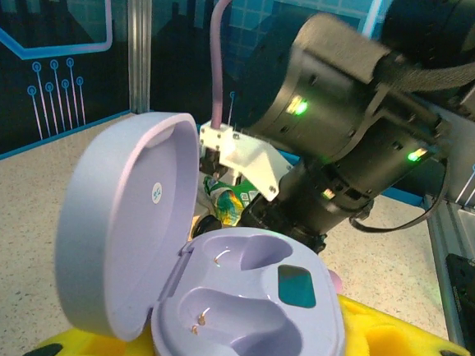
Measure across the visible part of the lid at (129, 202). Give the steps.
Real span ≈ 4.2 cm
Opposite edges: (97, 333), (152, 113)
Span in the image = √((152 - 97)² + (333 - 113)²) = 227 px
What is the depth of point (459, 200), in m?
0.668
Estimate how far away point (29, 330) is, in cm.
29.9
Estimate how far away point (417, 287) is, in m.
0.437
